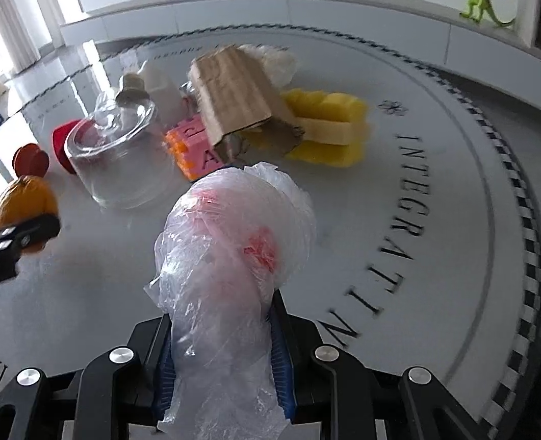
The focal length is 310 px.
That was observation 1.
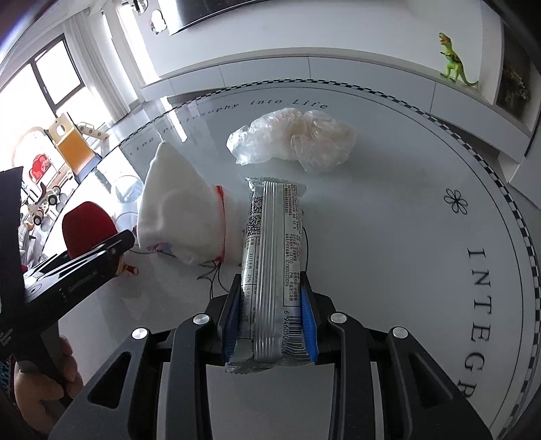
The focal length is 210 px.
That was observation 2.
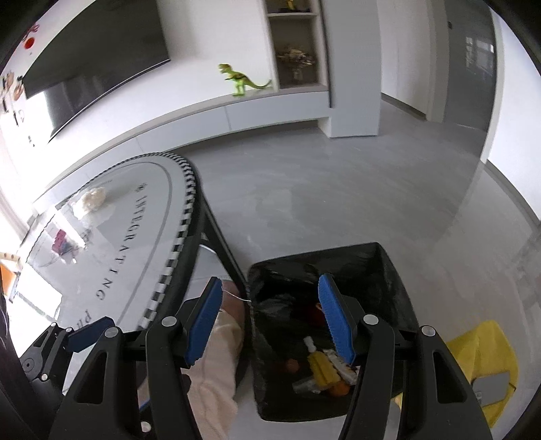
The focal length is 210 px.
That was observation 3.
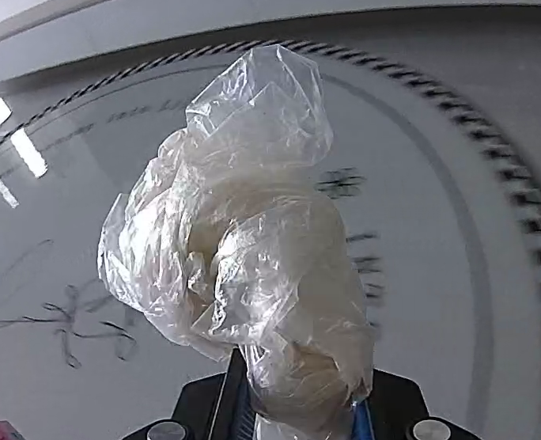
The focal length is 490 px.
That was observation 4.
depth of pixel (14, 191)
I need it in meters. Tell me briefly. 0.498 m, roughly.
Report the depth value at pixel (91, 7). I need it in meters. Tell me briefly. I'd say 1.420 m.
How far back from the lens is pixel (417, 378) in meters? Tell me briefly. 0.222 m, roughly.
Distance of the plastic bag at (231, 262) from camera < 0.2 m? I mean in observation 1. yes
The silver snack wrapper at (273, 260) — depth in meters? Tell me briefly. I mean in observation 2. Approximately 0.108 m.
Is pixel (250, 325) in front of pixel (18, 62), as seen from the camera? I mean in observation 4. yes
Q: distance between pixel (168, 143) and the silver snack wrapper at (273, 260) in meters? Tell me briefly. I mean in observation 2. 0.121 m or so.
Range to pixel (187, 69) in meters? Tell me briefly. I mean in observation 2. 1.229 m from the camera.
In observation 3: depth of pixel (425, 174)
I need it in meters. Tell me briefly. I'd say 0.921 m.
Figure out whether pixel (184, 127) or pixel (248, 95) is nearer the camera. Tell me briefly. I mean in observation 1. Should be pixel (248, 95).
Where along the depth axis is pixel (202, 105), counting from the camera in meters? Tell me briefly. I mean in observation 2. About 0.355 m from the camera.
